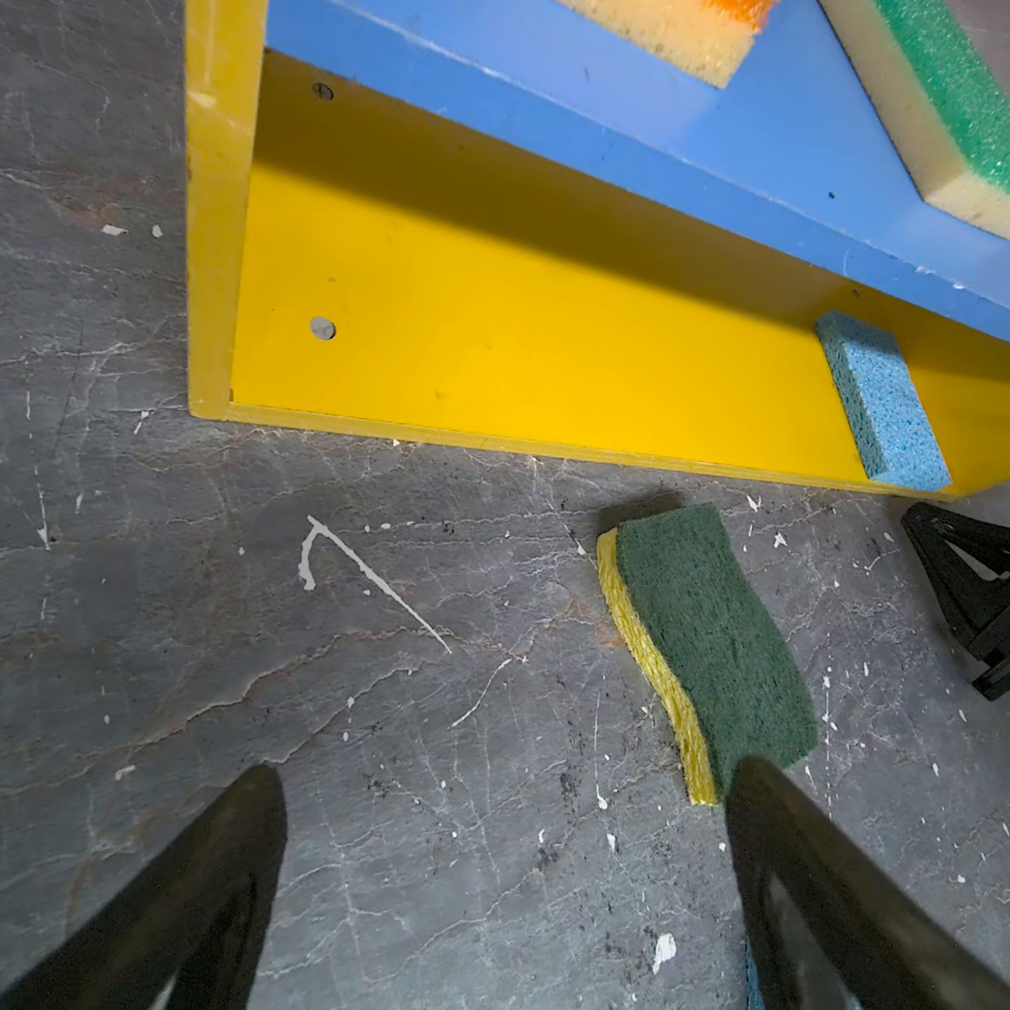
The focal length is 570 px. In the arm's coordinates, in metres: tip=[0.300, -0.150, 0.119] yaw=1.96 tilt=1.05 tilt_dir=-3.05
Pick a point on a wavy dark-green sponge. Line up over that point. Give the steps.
Wavy dark-green sponge: pixel (709, 648)
Going straight down, the gripper lands at: (358, 811)
Offset right in the picture ≈ 0.135 m
Offset up in the picture ≈ 0.057 m
Picture right, in the arm's axes = (cos(yaw), sin(yaw)) = (cos(1.96), sin(1.96)) = (-0.379, 0.925)
Picture up, in the arm's axes = (-sin(yaw), cos(yaw)) = (-0.925, -0.379)
Move = offset right × picture right + offset up × picture up = 0.135 × (-0.379, 0.925) + 0.057 × (-0.925, -0.379) = (-0.104, 0.103) m
Goal = tip + move = (0.300, -0.150) + (-0.104, 0.103) = (0.196, -0.047) m
Distance to move = √((-0.104)² + 0.103²) = 0.146 m
Already lined up (within 0.02 m)? 0.146 ≥ 0.02, so no
